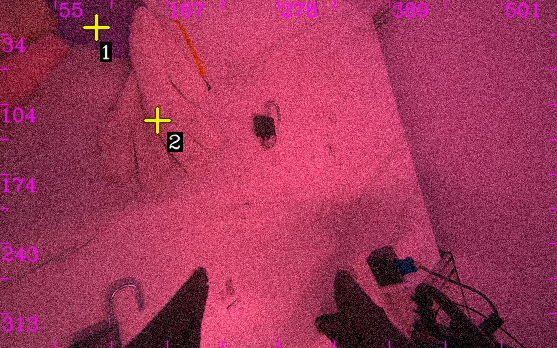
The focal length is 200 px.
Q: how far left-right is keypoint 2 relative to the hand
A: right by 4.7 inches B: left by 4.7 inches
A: B
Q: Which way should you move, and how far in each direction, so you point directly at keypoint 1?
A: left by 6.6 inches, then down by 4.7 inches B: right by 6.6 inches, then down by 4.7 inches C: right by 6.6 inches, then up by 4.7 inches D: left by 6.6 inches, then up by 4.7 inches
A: D
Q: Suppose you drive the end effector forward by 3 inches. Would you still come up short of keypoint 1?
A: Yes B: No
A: A
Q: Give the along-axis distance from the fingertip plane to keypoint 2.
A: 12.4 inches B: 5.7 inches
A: B
